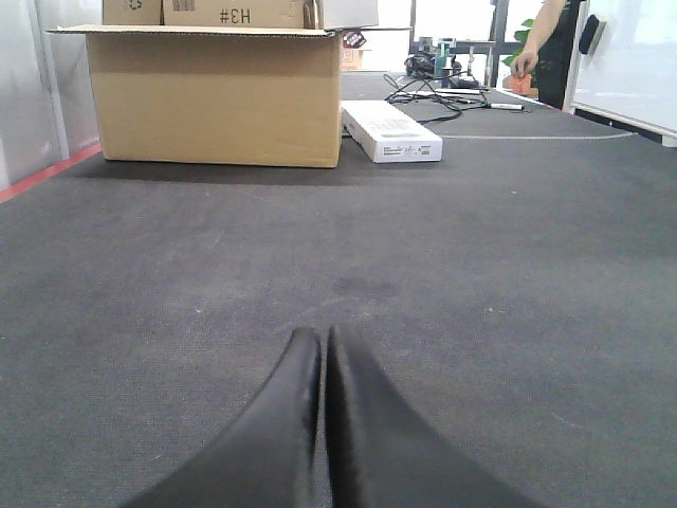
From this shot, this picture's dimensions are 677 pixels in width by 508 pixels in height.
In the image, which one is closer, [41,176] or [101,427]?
[101,427]

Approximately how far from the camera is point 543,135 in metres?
1.313

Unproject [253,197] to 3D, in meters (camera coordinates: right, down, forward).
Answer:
(-0.117, -0.054, 0.833)

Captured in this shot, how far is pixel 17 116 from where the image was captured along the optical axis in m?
0.999

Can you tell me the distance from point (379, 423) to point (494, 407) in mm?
332

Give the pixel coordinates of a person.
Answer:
[546, 42]

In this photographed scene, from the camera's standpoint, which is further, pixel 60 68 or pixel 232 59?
pixel 60 68

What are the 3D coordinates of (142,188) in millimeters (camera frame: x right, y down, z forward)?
(-302, -69, 862)

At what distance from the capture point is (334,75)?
915 mm

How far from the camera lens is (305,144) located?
98.7 cm

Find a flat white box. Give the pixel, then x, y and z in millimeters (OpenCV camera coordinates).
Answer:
(391, 132), at (137, -206, 1100)

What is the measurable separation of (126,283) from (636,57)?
142.1 cm

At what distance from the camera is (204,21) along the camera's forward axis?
1020 millimetres

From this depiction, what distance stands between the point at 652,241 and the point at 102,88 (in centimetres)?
91.8

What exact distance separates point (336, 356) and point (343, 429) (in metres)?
0.014

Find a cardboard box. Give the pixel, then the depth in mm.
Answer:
[212, 95], 957 mm

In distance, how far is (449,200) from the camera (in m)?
0.828

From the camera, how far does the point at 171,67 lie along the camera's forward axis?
94.0cm

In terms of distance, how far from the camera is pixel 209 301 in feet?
1.690

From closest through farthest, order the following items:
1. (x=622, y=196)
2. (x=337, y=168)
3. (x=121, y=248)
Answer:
(x=121, y=248) < (x=622, y=196) < (x=337, y=168)
